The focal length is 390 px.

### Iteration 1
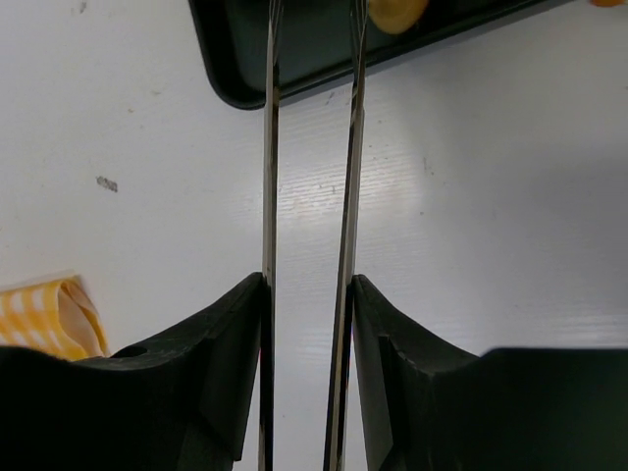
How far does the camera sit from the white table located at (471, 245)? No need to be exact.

About 259 mm

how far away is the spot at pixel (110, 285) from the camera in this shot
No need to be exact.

About 419 mm

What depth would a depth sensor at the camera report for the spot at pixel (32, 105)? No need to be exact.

About 417 mm


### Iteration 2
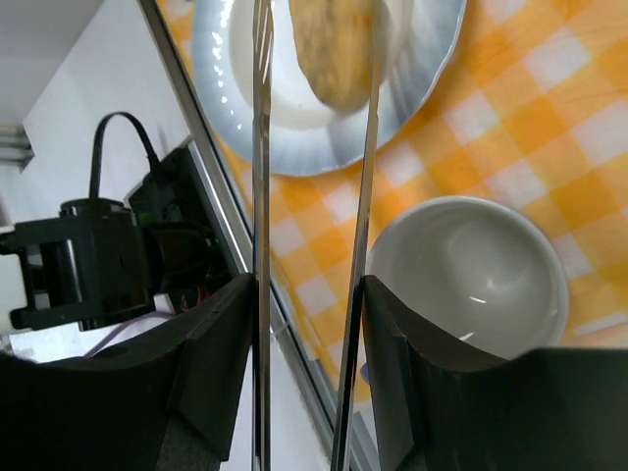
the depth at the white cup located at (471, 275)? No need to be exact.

About 223 mm


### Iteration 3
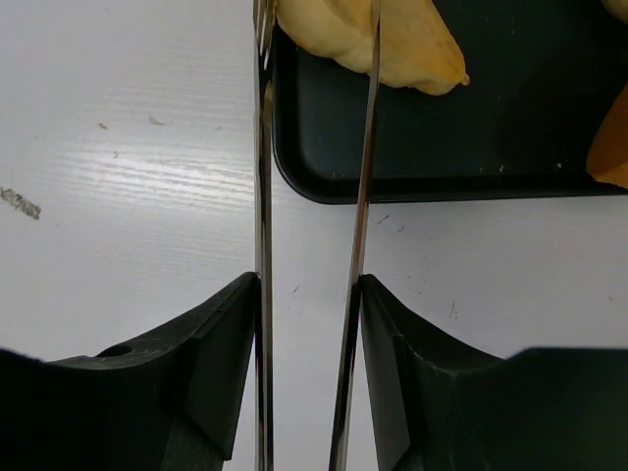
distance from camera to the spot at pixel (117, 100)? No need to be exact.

About 258 mm

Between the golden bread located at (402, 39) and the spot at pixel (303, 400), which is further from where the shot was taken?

The spot at pixel (303, 400)

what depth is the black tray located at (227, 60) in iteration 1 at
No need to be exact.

About 296 mm


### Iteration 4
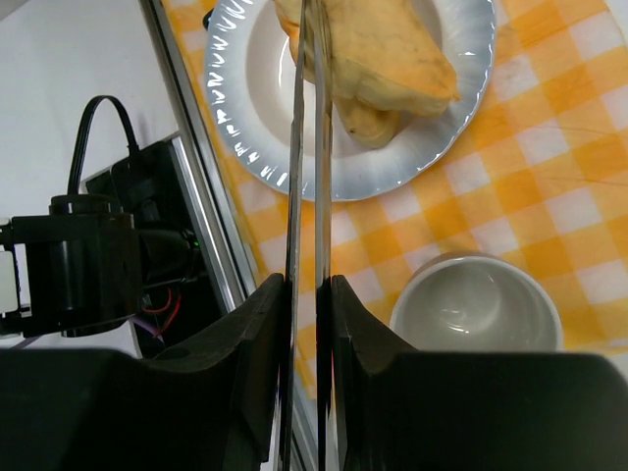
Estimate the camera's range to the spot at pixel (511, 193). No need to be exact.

About 265 mm

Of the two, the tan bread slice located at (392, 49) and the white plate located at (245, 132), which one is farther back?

The white plate

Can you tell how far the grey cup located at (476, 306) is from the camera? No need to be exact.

About 257 mm

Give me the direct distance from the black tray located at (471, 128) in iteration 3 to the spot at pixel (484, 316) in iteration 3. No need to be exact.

About 136 mm


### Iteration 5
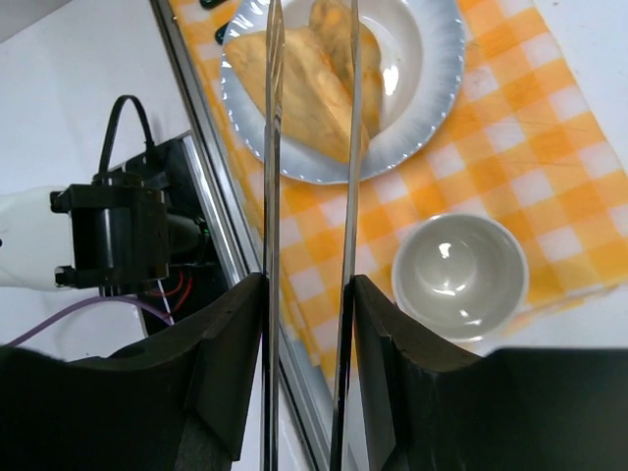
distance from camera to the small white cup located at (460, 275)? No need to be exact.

About 303 mm

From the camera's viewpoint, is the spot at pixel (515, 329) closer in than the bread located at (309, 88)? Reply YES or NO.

NO

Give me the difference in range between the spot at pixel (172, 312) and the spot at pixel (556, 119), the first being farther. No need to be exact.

About 86 mm

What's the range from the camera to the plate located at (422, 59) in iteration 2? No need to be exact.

About 220 mm

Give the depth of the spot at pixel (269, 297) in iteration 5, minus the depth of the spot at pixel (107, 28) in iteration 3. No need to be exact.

-104 mm

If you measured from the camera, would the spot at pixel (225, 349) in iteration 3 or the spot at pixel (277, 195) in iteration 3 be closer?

The spot at pixel (225, 349) in iteration 3

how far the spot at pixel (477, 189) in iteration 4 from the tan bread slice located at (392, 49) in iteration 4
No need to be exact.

About 125 mm

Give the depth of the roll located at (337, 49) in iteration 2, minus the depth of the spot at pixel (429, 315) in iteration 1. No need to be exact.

-55 mm

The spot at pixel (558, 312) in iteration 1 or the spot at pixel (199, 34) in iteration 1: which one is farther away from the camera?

The spot at pixel (199, 34) in iteration 1

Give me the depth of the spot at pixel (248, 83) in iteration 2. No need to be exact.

About 295 mm

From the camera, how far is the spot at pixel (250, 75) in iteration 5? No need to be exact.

About 313 mm

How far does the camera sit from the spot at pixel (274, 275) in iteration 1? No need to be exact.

About 308 mm

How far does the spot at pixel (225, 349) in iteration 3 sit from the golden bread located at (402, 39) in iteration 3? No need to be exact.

About 191 mm

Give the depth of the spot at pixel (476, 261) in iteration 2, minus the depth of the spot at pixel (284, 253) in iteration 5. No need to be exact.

-126 mm

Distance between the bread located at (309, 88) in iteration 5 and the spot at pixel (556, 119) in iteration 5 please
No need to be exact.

About 197 mm

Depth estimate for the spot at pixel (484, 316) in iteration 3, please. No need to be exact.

About 283 mm

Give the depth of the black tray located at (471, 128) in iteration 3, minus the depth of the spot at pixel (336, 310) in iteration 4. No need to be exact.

156 mm

